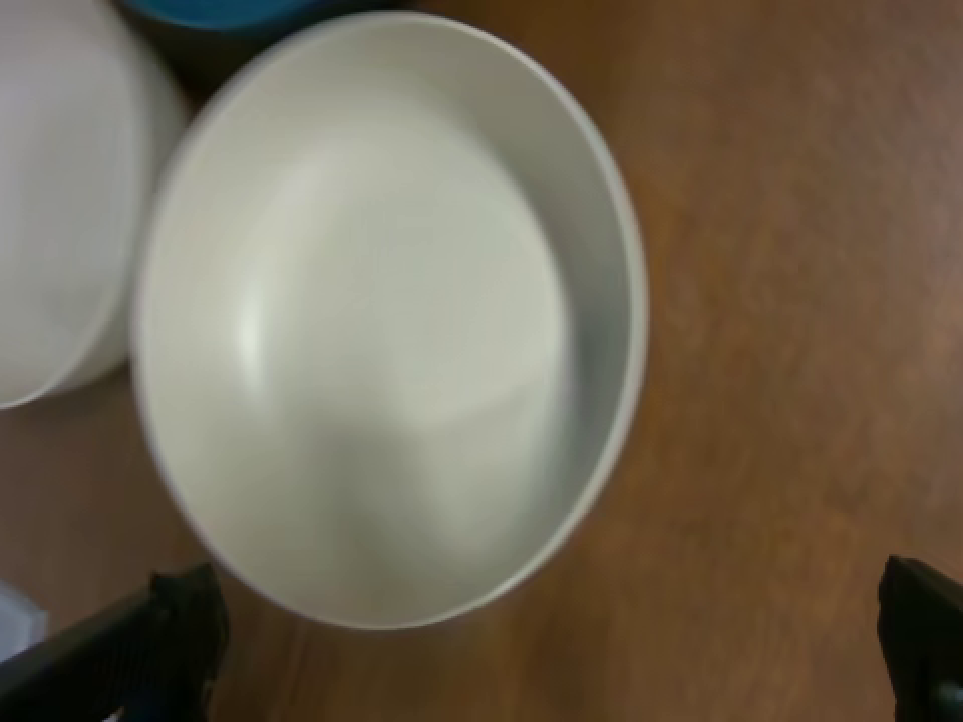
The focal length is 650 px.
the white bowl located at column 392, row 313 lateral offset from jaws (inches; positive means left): 2.3
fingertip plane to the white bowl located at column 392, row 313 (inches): 6.9
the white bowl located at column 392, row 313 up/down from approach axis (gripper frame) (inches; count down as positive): 0.9
